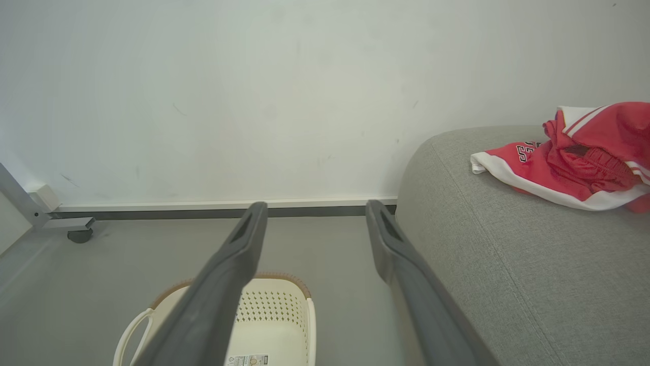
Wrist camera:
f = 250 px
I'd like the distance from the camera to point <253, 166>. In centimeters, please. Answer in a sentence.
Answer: Along the camera's viewing axis, point <253, 166> is 72.1 cm out.
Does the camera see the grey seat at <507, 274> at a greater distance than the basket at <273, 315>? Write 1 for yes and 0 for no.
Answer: 0
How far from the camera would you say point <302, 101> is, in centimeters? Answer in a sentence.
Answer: Relative to the camera, point <302, 101> sits at a depth of 61.0 cm.
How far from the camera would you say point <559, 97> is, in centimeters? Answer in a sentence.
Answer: Seen from the camera, point <559, 97> lies at a depth of 56.9 cm.
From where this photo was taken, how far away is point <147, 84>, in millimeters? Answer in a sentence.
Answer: Seen from the camera, point <147, 84> lies at a depth of 595 mm.
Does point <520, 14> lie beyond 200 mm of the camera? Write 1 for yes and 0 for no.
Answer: 1
